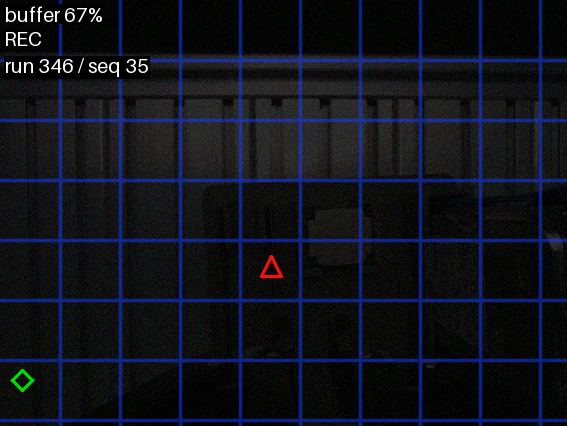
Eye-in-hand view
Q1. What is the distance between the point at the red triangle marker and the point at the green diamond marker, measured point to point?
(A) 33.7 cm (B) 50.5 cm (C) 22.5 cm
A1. C

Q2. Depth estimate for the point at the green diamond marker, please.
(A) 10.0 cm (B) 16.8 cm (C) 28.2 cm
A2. C

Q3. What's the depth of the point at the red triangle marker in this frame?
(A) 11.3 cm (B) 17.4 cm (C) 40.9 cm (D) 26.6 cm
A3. D

